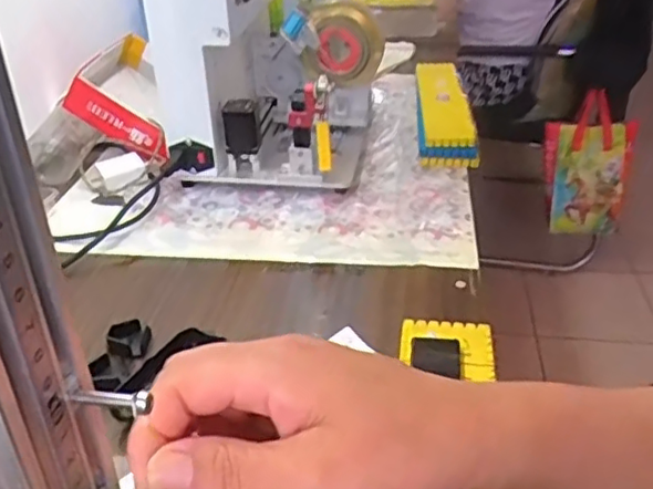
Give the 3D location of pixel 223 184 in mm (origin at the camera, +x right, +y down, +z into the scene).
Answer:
(-134, -78, 886)

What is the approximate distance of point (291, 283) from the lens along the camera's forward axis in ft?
2.363

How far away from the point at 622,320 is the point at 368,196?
108.7 centimetres

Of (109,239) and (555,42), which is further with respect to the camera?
(555,42)

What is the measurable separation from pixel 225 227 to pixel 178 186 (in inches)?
4.84

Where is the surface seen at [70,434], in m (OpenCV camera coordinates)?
(-0.077, 0.057, 0.205)

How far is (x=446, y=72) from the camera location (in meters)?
1.032

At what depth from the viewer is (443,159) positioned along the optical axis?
89.7 cm

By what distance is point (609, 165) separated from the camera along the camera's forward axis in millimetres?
1490

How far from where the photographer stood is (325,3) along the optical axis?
93.2 centimetres

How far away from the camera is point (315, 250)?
76.3 cm

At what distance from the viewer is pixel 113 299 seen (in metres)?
0.686

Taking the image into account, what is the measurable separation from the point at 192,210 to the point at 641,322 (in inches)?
51.45

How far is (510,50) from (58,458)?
138.3 cm

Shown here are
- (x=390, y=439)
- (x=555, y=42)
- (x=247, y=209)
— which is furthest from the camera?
(x=555, y=42)

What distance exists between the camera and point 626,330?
1.688 metres

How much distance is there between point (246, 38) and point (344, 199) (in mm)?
321

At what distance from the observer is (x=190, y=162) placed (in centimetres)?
86.5

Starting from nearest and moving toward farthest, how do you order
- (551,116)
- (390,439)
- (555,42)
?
(390,439) < (555,42) < (551,116)

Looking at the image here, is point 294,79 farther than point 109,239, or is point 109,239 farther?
point 294,79

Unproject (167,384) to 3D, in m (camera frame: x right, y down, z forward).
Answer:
(-0.057, 0.051, 0.248)

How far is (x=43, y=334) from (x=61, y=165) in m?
0.790

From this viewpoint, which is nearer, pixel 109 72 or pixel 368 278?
pixel 368 278
